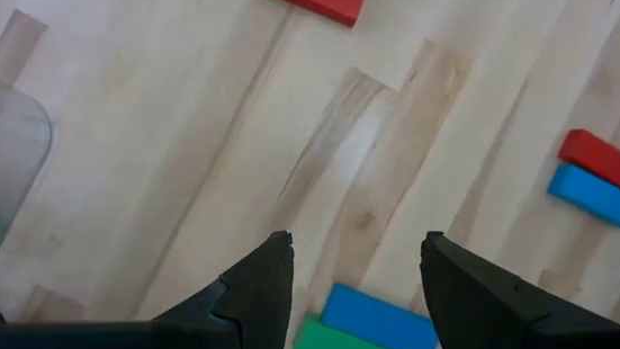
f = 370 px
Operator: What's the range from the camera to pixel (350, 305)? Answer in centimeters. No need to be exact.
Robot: It's about 27 cm away.
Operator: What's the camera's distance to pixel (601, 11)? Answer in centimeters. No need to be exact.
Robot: Looks like 28 cm.
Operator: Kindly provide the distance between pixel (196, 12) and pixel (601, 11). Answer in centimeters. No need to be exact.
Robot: 32 cm or so.
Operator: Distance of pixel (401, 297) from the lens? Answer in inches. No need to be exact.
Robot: The depth is 11 in.
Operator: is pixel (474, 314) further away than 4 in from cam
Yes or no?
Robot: No
